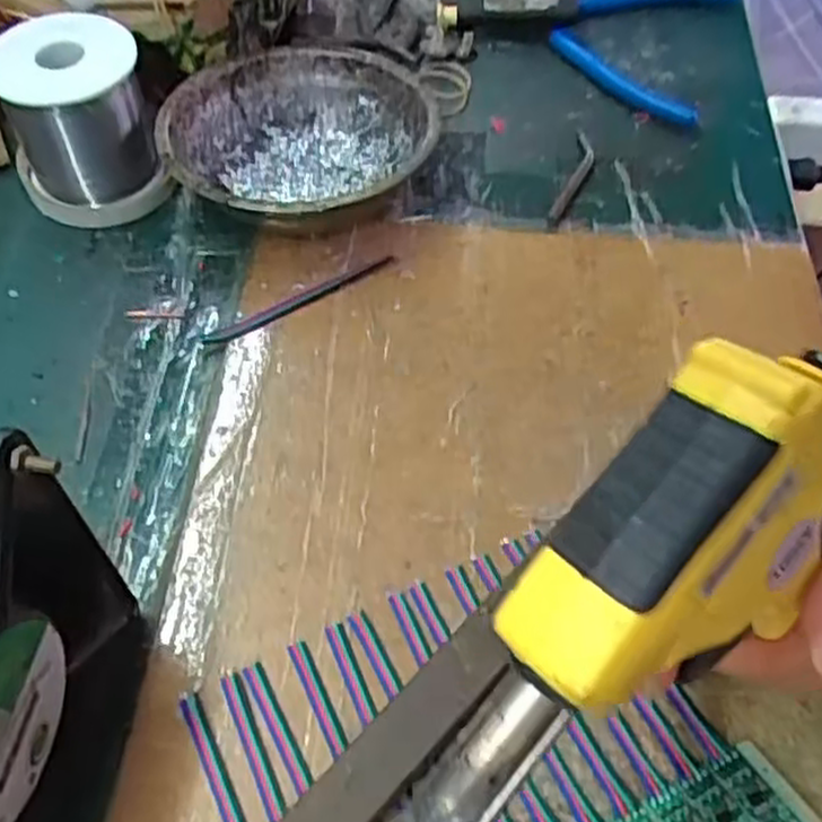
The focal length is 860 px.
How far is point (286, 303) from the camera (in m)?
0.380
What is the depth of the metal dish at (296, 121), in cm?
41.0
